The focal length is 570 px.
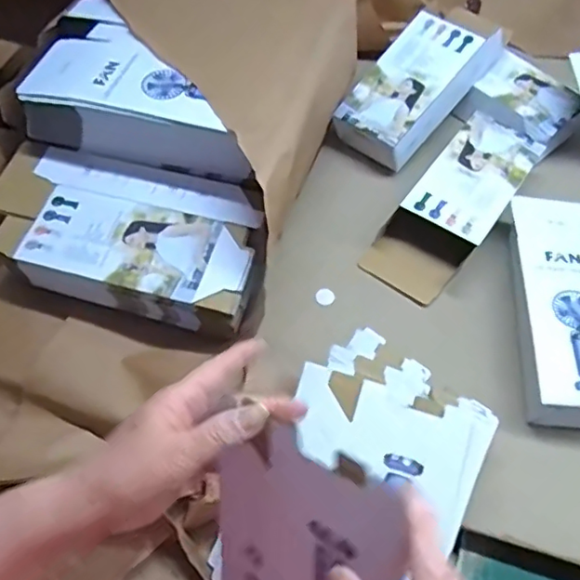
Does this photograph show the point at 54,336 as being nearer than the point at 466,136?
Yes

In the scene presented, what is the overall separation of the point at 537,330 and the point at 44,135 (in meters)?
0.567

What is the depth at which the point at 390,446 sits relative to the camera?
0.471 metres

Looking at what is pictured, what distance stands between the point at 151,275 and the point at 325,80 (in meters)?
0.282

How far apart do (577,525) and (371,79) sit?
547mm

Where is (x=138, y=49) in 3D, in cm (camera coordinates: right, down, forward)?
(-16.2, -25.6, 61.1)

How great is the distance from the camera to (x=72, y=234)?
0.586m

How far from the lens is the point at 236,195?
0.609 m

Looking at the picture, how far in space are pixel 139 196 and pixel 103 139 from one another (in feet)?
0.247

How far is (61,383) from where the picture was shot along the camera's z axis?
579mm

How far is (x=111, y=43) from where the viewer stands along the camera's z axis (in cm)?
61.8

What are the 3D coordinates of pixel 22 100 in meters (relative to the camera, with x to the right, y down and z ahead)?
(-0.279, -0.197, 0.599)

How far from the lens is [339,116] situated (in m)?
0.726

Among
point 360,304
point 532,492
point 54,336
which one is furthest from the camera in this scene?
point 360,304

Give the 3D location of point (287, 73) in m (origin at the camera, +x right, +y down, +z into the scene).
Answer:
(-0.002, -0.220, 0.583)

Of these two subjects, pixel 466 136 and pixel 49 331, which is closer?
pixel 49 331

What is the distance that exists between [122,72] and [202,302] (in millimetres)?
254

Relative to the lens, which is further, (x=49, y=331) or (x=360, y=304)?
(x=360, y=304)

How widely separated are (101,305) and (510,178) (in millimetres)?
484

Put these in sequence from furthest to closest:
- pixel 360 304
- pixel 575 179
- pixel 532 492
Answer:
pixel 575 179 > pixel 360 304 > pixel 532 492

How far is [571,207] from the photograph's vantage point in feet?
2.156

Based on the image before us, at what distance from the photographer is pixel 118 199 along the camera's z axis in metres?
0.604

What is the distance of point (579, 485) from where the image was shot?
0.542 meters
